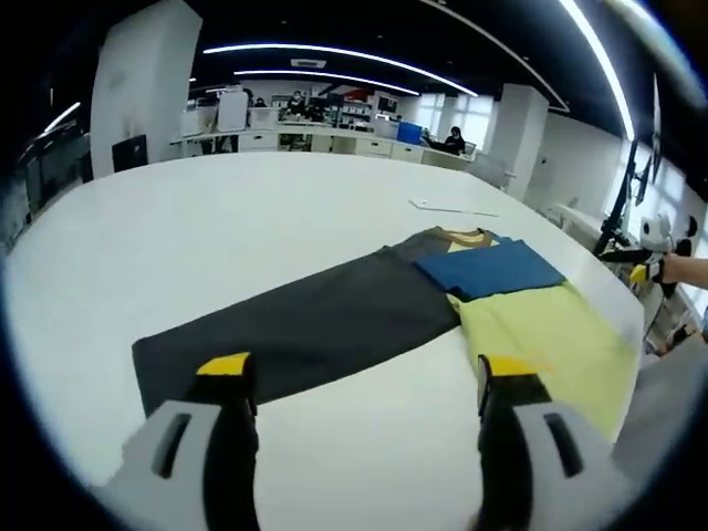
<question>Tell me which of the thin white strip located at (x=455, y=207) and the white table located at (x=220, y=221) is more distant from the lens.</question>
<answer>It's the thin white strip.</answer>
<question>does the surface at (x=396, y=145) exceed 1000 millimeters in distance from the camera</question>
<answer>yes</answer>
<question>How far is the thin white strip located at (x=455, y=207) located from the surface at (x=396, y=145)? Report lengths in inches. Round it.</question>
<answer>Best guess: 79 inches.</answer>
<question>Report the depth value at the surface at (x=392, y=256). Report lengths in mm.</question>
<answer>Depth: 307 millimeters.</answer>
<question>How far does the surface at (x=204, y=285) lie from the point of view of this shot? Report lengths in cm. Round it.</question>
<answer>Approximately 22 centimeters.</answer>
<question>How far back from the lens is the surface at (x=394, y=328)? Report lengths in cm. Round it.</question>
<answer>That's 21 centimeters.</answer>
